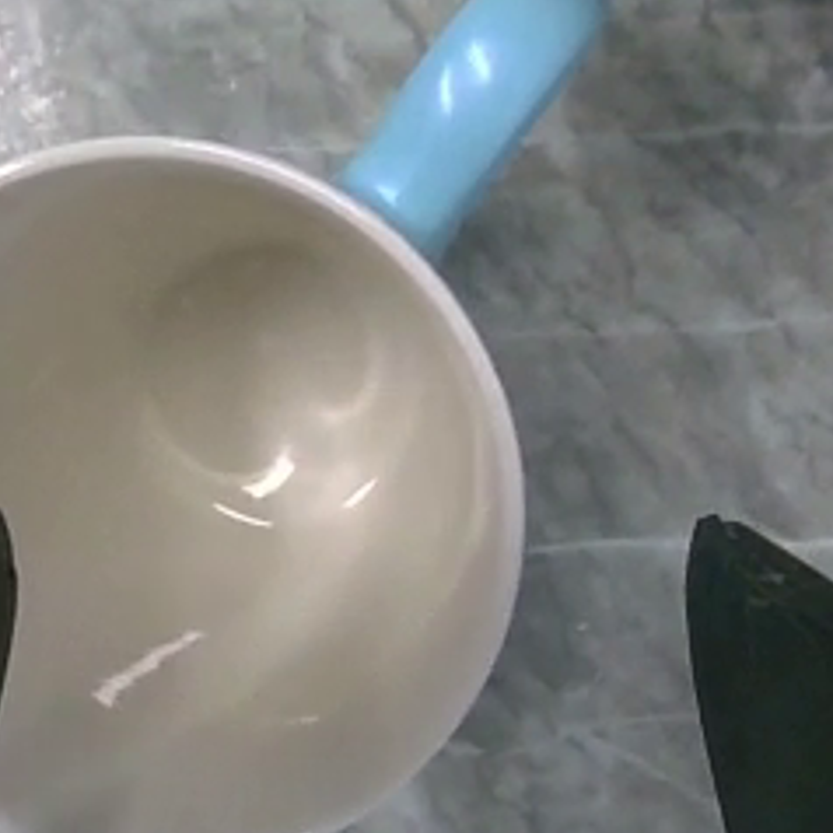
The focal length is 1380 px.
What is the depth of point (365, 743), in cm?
15.7
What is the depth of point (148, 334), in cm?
24.0
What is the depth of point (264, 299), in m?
0.243
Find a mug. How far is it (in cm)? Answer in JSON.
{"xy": [197, 355], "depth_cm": 24.5}
